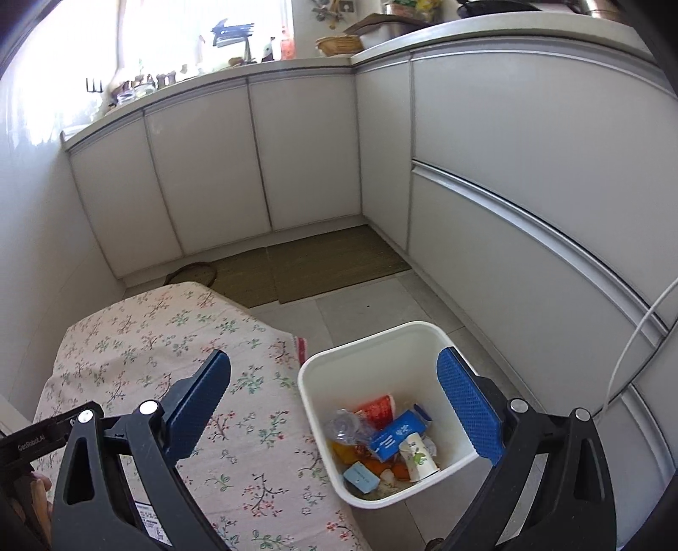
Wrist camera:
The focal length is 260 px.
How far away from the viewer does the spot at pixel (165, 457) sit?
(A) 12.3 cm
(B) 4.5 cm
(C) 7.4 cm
(B) 4.5 cm

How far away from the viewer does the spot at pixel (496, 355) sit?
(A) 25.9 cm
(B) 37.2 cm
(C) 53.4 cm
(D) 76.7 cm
(C) 53.4 cm

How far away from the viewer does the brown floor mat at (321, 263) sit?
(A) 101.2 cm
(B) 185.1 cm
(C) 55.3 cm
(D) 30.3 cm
(A) 101.2 cm

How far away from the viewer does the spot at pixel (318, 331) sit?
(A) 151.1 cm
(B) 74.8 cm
(B) 74.8 cm

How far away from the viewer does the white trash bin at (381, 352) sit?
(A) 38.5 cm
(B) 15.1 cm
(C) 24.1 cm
(A) 38.5 cm

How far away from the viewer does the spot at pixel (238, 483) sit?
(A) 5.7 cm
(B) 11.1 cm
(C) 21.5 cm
(C) 21.5 cm

